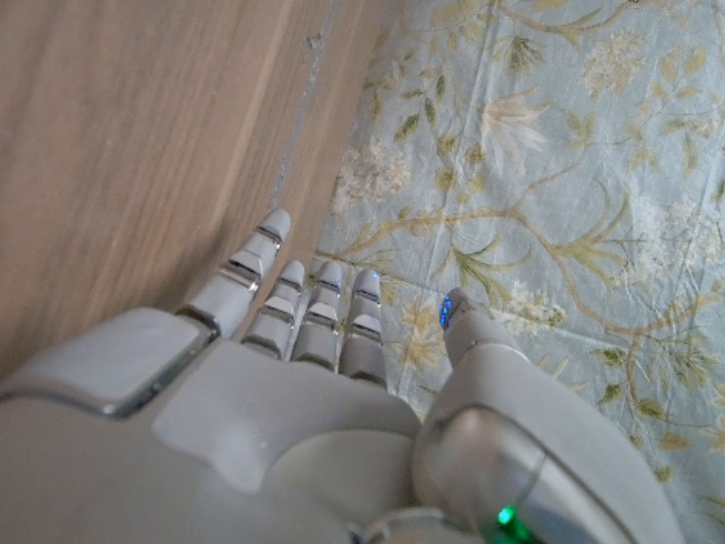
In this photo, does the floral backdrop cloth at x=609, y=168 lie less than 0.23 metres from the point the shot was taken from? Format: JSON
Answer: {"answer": false}
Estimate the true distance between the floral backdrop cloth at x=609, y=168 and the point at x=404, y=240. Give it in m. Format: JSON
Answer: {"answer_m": 0.290}
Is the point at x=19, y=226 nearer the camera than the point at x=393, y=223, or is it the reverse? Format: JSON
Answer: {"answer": "point at x=19, y=226"}
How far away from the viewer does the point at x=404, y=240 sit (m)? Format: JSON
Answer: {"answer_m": 0.515}
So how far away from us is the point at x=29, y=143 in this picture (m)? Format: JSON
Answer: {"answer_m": 0.075}
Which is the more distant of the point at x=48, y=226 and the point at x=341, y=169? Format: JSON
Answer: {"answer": "point at x=341, y=169"}
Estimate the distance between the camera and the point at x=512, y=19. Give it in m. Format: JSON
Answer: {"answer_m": 0.528}
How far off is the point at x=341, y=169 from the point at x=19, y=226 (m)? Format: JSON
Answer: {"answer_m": 0.476}
